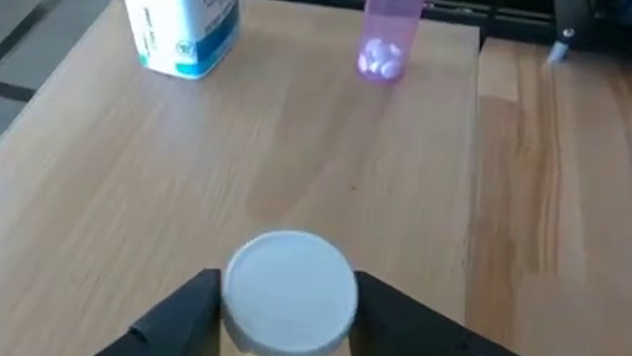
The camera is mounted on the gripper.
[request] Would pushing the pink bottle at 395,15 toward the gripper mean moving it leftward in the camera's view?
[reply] Yes.
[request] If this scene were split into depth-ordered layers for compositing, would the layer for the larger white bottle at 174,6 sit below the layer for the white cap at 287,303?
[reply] Yes.
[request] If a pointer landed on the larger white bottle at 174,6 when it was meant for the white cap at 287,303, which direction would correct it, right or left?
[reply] Right.
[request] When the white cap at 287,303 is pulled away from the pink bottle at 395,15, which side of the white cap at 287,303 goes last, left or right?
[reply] Right.
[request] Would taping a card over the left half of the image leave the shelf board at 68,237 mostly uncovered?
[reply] No.
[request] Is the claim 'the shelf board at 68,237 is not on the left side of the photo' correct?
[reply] No.
